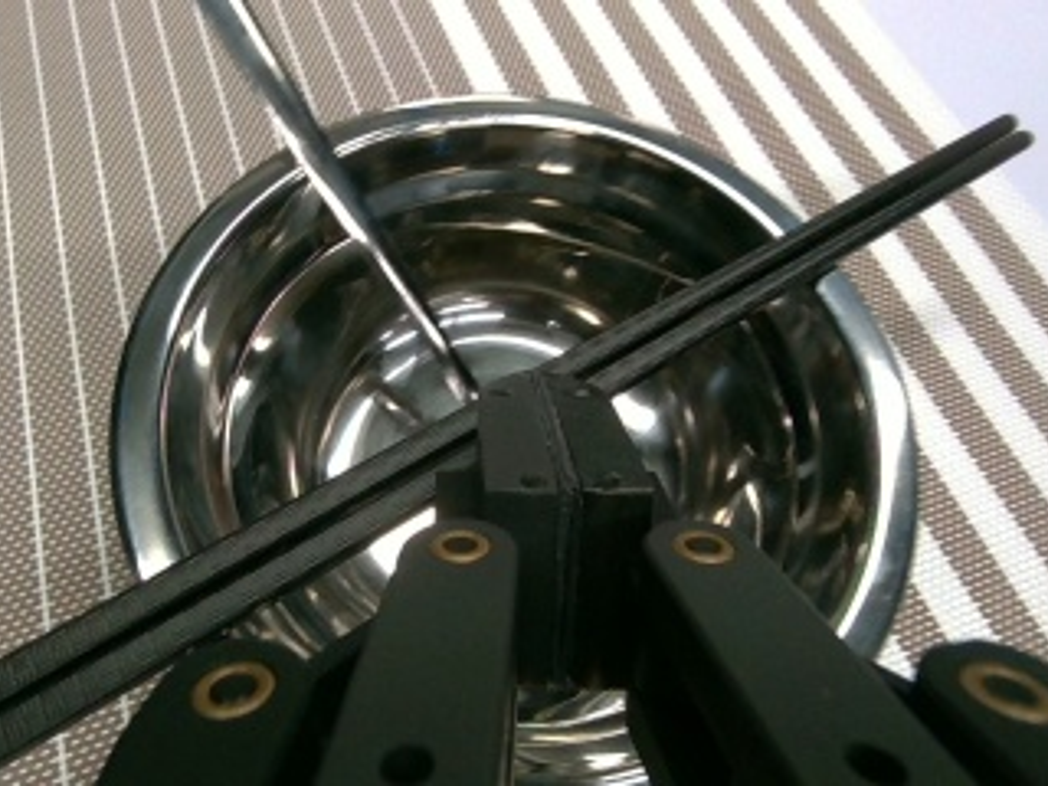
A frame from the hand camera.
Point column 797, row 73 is 0.0 centimeters above the tabletop.
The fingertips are 5.7 centimeters off the tabletop.
